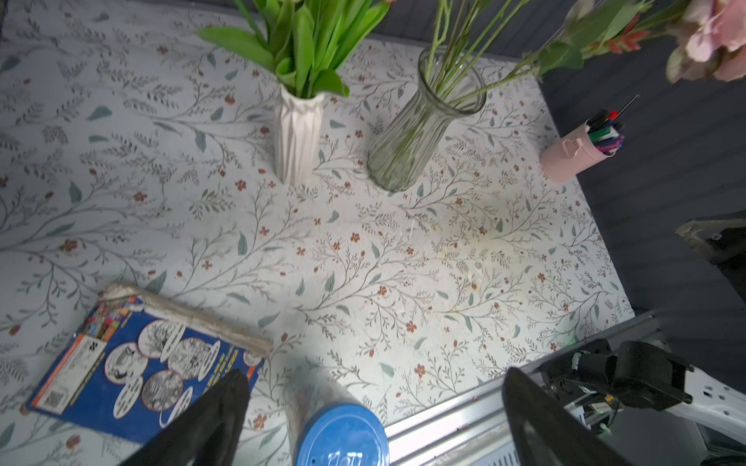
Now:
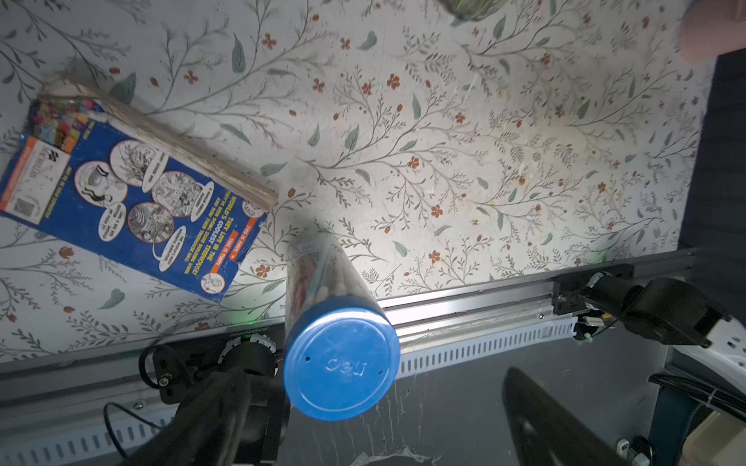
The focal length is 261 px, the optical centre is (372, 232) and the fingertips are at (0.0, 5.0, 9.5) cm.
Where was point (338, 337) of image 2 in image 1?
[335, 435]
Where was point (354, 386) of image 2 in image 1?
out of view
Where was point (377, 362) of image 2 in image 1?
[371, 454]
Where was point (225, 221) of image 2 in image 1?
[227, 374]
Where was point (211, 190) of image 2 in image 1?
[217, 348]
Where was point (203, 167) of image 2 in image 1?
[212, 330]
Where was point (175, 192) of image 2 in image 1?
[187, 357]
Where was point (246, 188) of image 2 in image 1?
[247, 340]
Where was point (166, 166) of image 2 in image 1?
[183, 335]
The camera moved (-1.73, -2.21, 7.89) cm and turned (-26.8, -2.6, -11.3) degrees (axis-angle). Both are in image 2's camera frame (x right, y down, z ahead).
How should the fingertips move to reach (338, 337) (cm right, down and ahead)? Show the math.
Same point in image 1: (335, 435)
Lens distortion: small, but non-square pixels can throw off triangulation
Depth by eye ≈ 13.5 cm
Right of the camera ≈ -1.8 cm
Down from the camera ≈ 5.1 cm
From the fingertips = (right, down, depth) − fingertips = (-1.8, 5.1, 13.5) − (0.0, 5.0, 9.5) = (-1.8, 0.1, 4.0) cm
Between the fingers? no
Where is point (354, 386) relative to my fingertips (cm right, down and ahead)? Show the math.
Same point in image 1: out of view, so can't triangulate
Depth by eye ≈ 14.5 cm
Right of the camera ≈ -1.0 cm
Down from the camera ≈ 8.0 cm
From the fingertips = (right, down, depth) − fingertips = (-1.0, 8.0, 14.5) − (0.0, 5.0, 9.5) = (-1.0, 3.0, 5.0) cm
Between the fingers? no
